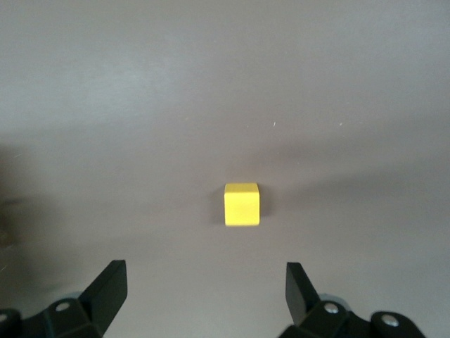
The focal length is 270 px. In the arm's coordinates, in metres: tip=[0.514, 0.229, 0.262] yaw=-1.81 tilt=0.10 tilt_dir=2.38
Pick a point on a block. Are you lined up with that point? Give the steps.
Block: at (241, 196)
Spot straight below the gripper: (226, 173)
Gap right in the picture ≈ 0.023 m
Gap up in the picture ≈ -0.023 m
Picture right, in the arm's axes = (cos(yaw), sin(yaw)) = (cos(-1.81), sin(-1.81)) = (-0.237, -0.972)
Picture up, in the arm's axes = (-sin(yaw), cos(yaw)) = (0.972, -0.237)
Move = gap right × picture right + gap up × picture up = 0.023 × (-0.237, -0.972) + (-0.023) × (0.972, -0.237) = (-0.028, -0.017) m
Target = tip + move = (0.514, 0.229) + (-0.028, -0.017) = (0.486, 0.212) m
Length of the move = √((-0.028)² + (-0.017)²) = 0.033 m
Lined up (within 0.02 m)? 0.033 ≥ 0.02, so no
